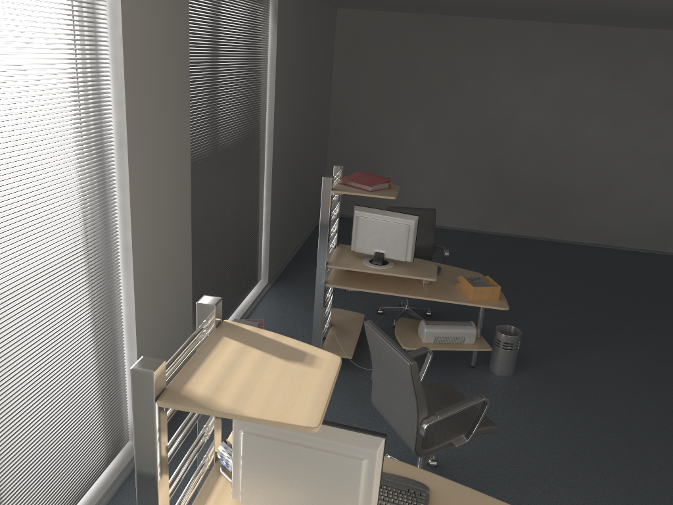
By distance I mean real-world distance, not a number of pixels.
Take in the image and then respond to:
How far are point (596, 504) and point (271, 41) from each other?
14.9 feet

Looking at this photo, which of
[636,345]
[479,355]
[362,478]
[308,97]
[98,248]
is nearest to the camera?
[362,478]

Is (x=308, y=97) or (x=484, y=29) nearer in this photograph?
(x=308, y=97)

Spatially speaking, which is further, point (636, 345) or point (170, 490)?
point (636, 345)

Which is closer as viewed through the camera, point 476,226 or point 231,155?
point 231,155

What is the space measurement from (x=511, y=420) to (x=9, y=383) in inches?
129

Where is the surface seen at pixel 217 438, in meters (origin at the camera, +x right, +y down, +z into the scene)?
(-0.46, 0.73, 2.28)

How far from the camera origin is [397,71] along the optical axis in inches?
326

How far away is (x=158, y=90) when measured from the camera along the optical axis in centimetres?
326

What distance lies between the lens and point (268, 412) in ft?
5.36

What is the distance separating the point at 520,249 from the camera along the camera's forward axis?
8136 mm

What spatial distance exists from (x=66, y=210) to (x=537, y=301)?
5.13 m

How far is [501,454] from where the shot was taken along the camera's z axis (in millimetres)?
3855

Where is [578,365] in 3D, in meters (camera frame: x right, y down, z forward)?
(2.12, 0.98, 5.09)

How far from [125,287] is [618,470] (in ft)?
10.8

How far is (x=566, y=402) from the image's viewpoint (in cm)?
451

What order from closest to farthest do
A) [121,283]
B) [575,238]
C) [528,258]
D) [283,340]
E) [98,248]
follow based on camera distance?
[283,340] → [98,248] → [121,283] → [528,258] → [575,238]

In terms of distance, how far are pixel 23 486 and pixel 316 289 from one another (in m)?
2.41

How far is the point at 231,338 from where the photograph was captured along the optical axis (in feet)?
6.65

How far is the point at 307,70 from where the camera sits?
6847 mm

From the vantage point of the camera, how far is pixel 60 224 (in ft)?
8.68

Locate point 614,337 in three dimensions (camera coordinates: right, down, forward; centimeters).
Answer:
(271, 83, 567)

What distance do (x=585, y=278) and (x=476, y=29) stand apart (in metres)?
3.62
